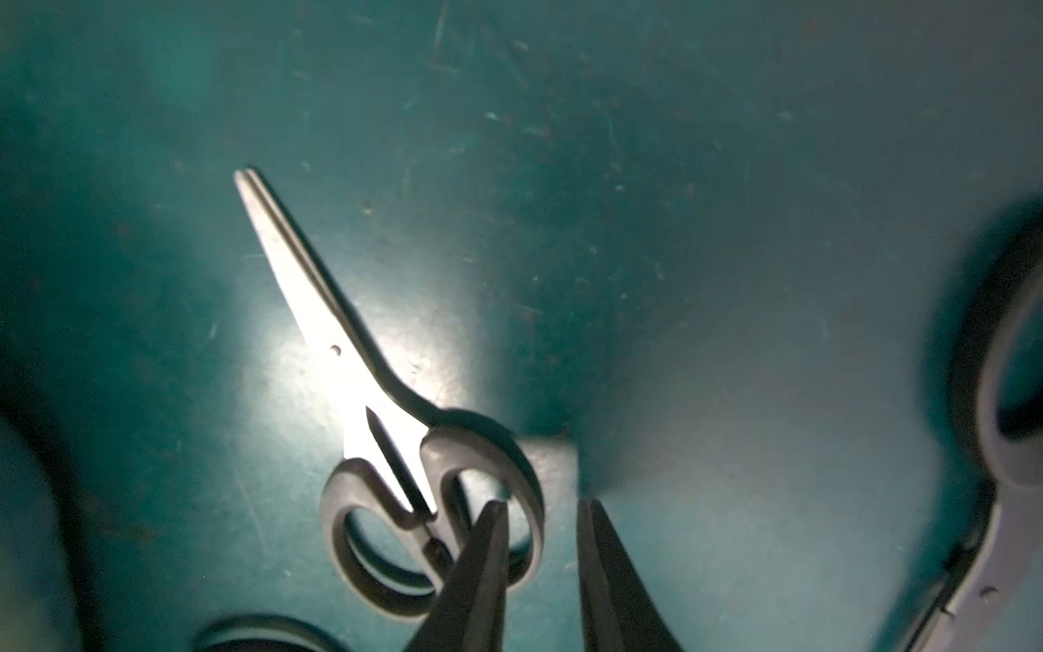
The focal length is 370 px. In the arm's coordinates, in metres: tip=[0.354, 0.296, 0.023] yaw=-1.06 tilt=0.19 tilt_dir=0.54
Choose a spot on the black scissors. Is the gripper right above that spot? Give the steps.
Black scissors: at (400, 449)
Spot straight below the gripper: (525, 513)
Gap right in the picture ≈ -0.034 m
Gap up in the picture ≈ 0.017 m
Picture right, in the arm's axes = (cos(yaw), sin(yaw)) = (cos(-1.06), sin(-1.06)) = (0.489, -0.872)
Picture up, in the arm's axes = (-sin(yaw), cos(yaw)) = (0.872, 0.489)
Move = gap right × picture right + gap up × picture up = -0.034 × (0.489, -0.872) + 0.017 × (0.872, 0.489) = (-0.002, 0.038) m
Goal = tip + move = (0.354, 0.296) + (-0.002, 0.038) = (0.352, 0.334) m
Length of the move = √((-0.002)² + 0.038²) = 0.038 m
Lined up (within 0.02 m)? 0.038 ≥ 0.02, so no
